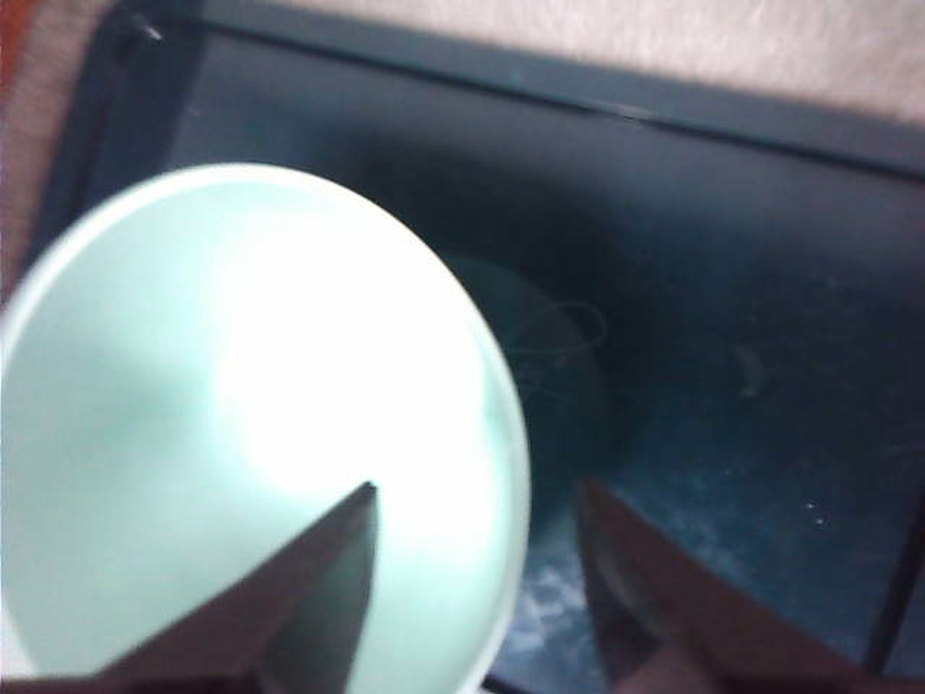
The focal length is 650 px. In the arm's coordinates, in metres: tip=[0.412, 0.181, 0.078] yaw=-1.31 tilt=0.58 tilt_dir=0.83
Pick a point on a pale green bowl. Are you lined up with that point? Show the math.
Pale green bowl: pixel (239, 346)
Going straight down, the gripper lands at: (486, 498)
Error right in the image ≈ -0.072 m
Error up in the image ≈ 0.034 m
Image right, in the arm's axes = (cos(yaw), sin(yaw)) = (cos(-1.31), sin(-1.31)) = (0.258, -0.966)
Image up, in the arm's axes = (-sin(yaw), cos(yaw)) = (0.966, 0.258)
Move = error right · image right + error up · image up = -0.072 · (0.258, -0.966) + 0.034 · (0.966, 0.258) = (0.014, 0.078) m
Target = tip + move = (0.412, 0.181) + (0.014, 0.078) = (0.426, 0.259) m
Distance to move = √(0.014² + 0.078²) = 0.079 m
Lined up (within 0.02 m)? 0.079 ≥ 0.02, so no
